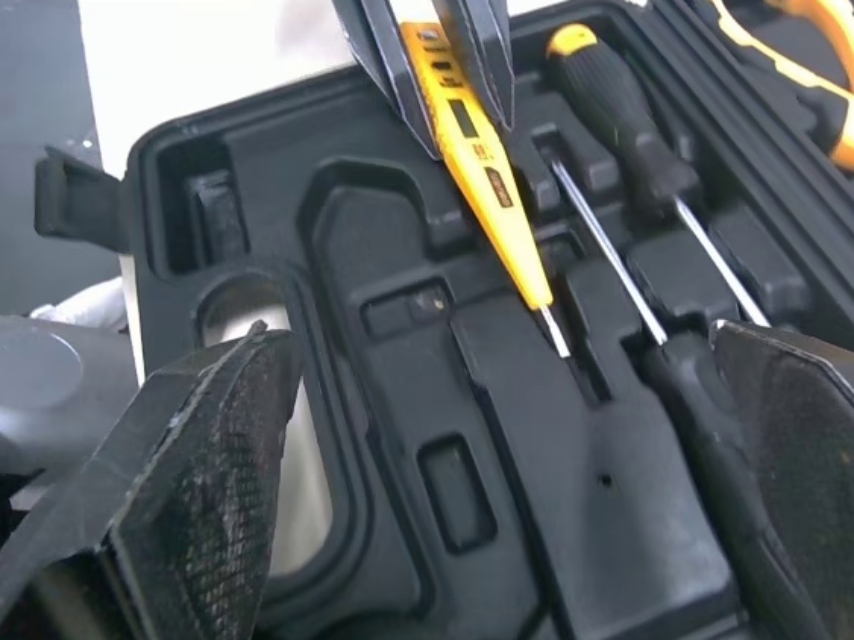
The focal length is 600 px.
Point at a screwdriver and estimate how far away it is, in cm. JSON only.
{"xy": [598, 82], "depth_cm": 20.6}
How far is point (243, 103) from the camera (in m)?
0.212
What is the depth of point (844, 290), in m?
0.161
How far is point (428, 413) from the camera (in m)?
0.168
